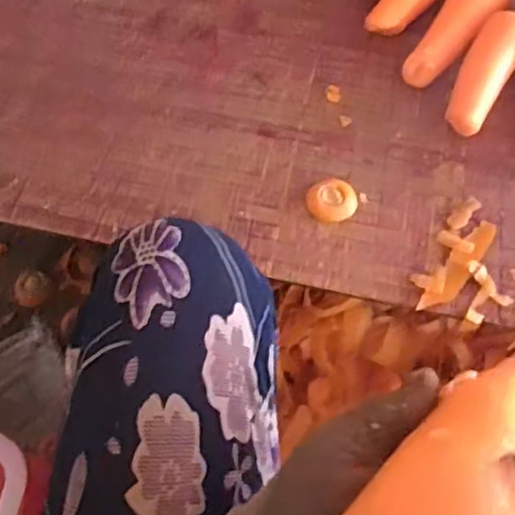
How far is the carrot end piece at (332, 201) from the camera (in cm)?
50.5
